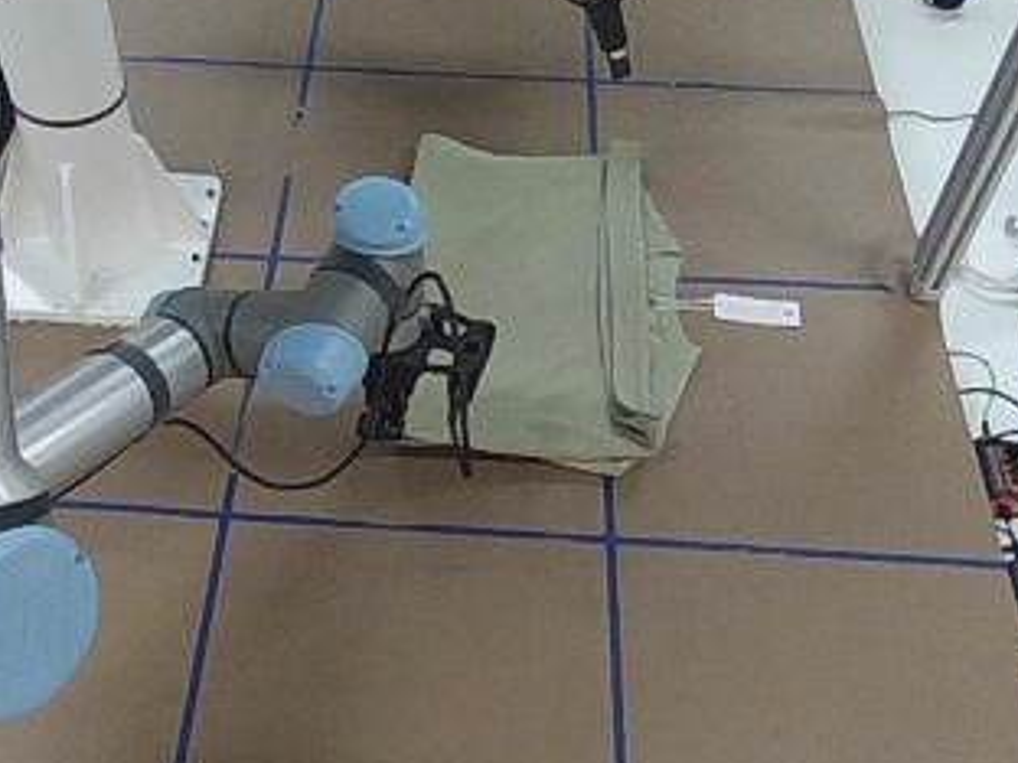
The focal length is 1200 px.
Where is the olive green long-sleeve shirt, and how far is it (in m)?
(569, 259), 1.468 m
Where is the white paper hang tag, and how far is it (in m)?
(739, 308), 1.430 m
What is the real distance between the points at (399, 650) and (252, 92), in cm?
91.4
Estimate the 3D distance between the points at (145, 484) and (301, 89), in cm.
72.4
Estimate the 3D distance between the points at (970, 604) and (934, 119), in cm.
98.1
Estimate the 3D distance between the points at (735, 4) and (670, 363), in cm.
78.0
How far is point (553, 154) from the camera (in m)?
1.57
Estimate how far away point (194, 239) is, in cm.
146.4
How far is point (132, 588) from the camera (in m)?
1.20
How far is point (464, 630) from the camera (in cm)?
116.9
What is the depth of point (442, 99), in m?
1.66
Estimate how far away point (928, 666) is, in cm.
115.1
